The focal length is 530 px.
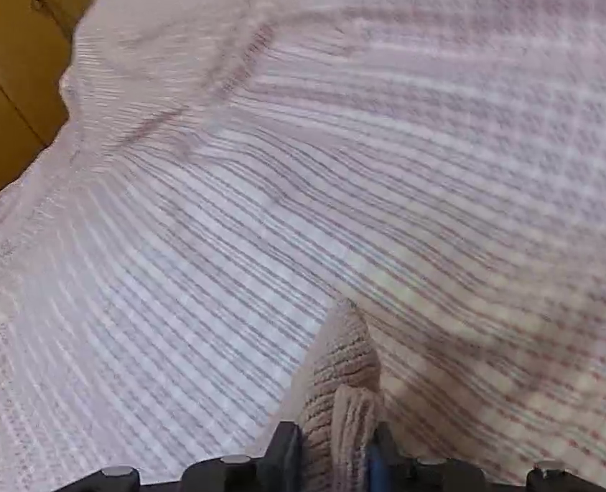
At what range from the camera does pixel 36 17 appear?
2.181 m

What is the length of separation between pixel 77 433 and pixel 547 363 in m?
0.238

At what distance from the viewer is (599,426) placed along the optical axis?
0.448 feet

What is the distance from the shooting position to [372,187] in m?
0.241

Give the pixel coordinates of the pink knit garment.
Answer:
[342, 385]

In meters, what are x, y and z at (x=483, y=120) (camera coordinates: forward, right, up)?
(0.225, 0.079, 0.057)

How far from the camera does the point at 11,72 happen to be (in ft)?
7.183

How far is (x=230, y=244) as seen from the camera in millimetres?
266

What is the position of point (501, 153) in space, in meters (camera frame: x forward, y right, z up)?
(0.214, 0.083, 0.041)

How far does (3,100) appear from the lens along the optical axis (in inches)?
86.67

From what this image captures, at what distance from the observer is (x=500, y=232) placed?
0.200 m

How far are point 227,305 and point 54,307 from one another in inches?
6.25

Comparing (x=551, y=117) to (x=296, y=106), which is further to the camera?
(x=296, y=106)

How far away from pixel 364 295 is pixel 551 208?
3.27 inches

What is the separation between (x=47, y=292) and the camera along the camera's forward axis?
13.84 inches

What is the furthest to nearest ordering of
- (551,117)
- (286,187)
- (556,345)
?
1. (286,187)
2. (551,117)
3. (556,345)

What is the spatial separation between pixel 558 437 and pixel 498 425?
0.86 inches

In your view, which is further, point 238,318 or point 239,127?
point 239,127
